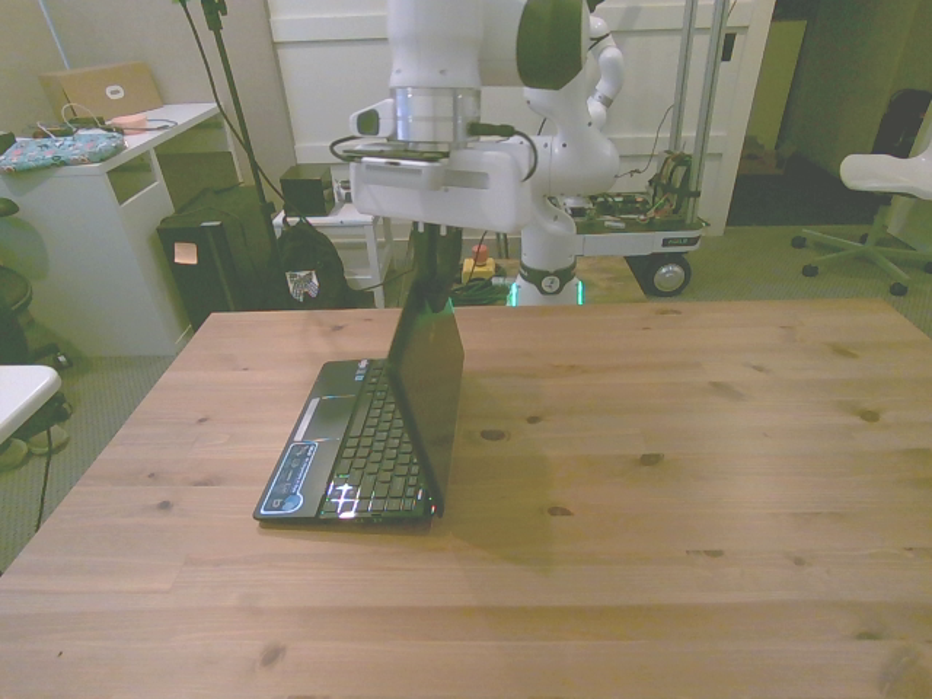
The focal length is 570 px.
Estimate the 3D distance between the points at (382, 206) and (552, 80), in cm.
21.0
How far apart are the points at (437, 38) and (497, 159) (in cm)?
11.1
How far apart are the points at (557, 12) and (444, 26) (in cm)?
11.3
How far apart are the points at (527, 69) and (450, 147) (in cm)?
11.3
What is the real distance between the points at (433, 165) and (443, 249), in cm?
8.4
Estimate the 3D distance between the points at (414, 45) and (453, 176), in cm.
11.6
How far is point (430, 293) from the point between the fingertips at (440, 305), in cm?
2.0
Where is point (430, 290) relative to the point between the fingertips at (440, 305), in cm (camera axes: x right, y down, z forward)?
-1.0, -1.5, -1.4
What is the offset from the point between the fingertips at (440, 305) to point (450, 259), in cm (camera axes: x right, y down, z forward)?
1.2, -4.4, -3.7
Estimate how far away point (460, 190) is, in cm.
54.6
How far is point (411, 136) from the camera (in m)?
0.52
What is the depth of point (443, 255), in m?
0.59
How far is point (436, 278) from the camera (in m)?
0.61
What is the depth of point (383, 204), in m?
0.60
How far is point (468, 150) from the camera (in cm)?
52.8
